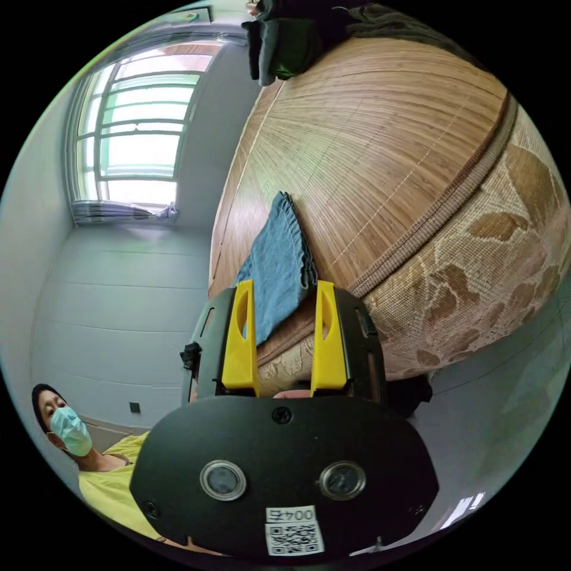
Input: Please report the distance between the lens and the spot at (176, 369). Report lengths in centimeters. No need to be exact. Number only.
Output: 139
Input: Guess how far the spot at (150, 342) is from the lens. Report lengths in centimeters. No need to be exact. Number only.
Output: 134
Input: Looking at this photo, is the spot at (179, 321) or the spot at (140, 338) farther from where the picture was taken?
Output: spot at (179, 321)
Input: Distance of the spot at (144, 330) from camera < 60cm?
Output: no
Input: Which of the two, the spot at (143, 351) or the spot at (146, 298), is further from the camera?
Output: spot at (146, 298)
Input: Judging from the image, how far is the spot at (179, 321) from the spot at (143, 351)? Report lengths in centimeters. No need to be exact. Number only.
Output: 54
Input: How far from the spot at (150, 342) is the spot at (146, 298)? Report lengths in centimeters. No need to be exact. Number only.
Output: 52
